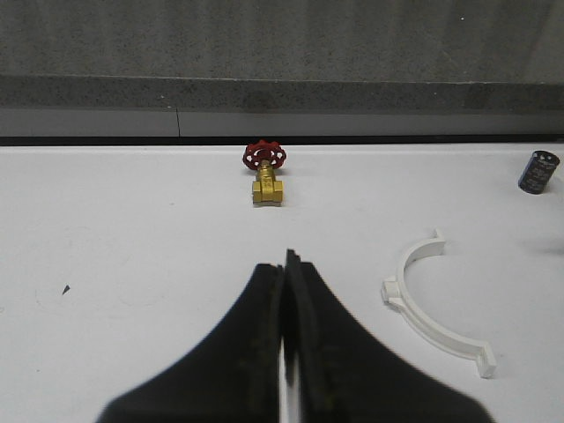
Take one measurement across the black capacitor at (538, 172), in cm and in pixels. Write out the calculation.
Real size ≈ 5.3 cm
Endpoints: (528, 192), (549, 152)
Apparent size = √((549 - 528)² + (192 - 152)²) = 45 px
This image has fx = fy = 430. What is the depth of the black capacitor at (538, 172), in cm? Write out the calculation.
Distance = focal length · real size / apparent size = 430 · 5.3 / 45 = 50.6 cm
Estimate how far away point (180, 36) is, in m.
0.61
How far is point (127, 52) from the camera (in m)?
0.56
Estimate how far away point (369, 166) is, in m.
0.56
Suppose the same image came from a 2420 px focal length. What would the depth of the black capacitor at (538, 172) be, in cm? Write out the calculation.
Distance = focal length · real size / apparent size = 2420 · 5.3 / 45 = 285.0 cm
